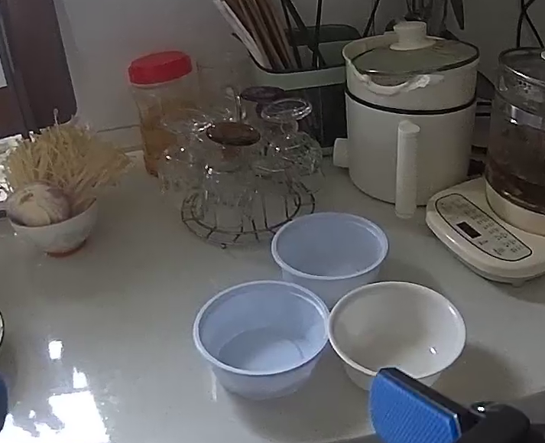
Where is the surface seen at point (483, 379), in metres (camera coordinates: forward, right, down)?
(0.463, 0.190, 0.136)

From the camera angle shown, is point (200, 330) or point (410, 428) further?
point (200, 330)

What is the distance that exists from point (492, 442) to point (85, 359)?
0.49 meters

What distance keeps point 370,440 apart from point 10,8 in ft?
2.28

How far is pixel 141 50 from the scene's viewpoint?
809 millimetres

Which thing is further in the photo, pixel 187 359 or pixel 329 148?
pixel 329 148

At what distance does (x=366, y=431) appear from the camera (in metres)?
0.42

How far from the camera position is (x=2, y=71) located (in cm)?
65.0

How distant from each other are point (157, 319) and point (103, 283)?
9.4cm

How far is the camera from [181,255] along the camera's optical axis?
64.3 centimetres

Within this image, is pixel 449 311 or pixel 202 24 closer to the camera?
pixel 449 311

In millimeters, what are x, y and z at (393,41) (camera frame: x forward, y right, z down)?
(735, 169, -243)

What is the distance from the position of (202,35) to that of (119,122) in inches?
7.54

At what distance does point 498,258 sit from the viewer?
546 mm

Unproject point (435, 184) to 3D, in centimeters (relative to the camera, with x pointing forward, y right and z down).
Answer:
(66.8, 19.9, -4.5)

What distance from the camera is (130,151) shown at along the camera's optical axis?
0.88 meters

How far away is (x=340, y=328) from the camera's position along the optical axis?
48.0 centimetres

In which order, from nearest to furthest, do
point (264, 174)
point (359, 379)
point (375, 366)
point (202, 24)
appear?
point (359, 379) < point (375, 366) < point (264, 174) < point (202, 24)

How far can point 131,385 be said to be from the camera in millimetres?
478

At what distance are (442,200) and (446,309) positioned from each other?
0.659 feet

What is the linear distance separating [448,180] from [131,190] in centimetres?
42.8

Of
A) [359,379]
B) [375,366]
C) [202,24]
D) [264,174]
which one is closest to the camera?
[359,379]

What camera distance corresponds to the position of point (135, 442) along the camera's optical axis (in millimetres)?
425
